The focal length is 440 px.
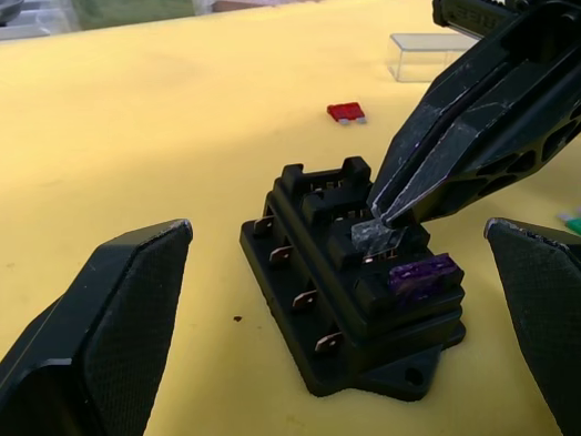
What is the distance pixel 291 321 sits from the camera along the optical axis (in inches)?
4.99

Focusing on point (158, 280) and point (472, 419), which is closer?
point (158, 280)

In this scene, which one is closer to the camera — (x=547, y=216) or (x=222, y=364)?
(x=222, y=364)

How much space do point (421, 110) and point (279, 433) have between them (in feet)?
0.30

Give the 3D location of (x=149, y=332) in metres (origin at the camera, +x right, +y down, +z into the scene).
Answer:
(-0.025, 0.020, 0.077)

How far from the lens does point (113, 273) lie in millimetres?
70

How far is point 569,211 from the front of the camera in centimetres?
17.4

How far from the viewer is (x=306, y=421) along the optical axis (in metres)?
0.11

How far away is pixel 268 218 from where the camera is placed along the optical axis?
0.15 meters

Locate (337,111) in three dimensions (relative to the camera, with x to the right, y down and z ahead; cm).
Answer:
(2.8, -6.3, 25.3)

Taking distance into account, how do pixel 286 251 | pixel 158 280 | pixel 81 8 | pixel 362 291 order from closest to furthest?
1. pixel 158 280
2. pixel 362 291
3. pixel 286 251
4. pixel 81 8

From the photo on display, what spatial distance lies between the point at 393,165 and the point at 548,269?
0.163 feet

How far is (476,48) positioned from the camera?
117mm

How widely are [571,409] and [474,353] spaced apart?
5.1cm

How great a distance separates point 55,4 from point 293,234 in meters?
0.47

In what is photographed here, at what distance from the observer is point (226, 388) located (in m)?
0.12

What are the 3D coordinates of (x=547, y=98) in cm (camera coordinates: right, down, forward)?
(6.4, -3.0, 10.4)

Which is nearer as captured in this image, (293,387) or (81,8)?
(293,387)

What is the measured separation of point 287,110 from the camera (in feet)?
0.86

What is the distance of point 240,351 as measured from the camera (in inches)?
5.08

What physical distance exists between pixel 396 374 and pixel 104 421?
7.8cm

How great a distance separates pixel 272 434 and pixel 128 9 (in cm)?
45.3

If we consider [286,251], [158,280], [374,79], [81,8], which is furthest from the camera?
[81,8]
